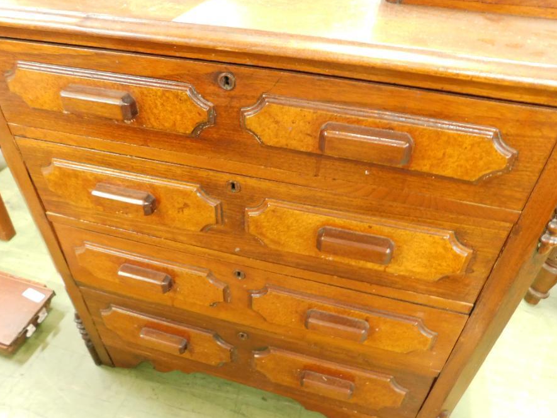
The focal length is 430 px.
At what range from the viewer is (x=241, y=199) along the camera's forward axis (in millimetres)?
792

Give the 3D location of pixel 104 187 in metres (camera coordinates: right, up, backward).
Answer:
(-0.35, 0.04, -0.86)

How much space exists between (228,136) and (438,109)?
33 cm

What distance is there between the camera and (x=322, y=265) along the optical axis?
844 millimetres

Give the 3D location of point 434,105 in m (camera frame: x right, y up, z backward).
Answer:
(0.21, 0.14, -0.59)

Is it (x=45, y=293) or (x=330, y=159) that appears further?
(x=45, y=293)

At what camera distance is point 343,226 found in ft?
2.48

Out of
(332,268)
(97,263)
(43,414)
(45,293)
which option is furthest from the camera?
(45,293)

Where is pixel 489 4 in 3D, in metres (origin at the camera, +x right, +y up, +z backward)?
(0.34, 0.33, -0.68)

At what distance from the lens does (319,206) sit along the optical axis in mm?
751

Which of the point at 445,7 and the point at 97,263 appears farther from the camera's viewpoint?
the point at 97,263

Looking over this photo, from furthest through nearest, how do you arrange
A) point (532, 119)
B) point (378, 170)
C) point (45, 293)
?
point (45, 293), point (378, 170), point (532, 119)

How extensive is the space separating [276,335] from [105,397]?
673 mm

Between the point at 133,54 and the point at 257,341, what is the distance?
28.5 inches

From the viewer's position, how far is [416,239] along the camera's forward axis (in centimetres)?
73

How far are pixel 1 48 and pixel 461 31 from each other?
2.46ft

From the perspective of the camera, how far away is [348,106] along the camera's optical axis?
619 mm

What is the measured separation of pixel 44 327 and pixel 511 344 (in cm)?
164

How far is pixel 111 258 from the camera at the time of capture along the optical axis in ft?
3.31

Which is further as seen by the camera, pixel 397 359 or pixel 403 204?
pixel 397 359

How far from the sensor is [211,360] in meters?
1.17

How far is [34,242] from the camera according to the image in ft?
5.97

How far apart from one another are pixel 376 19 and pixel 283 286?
55 centimetres
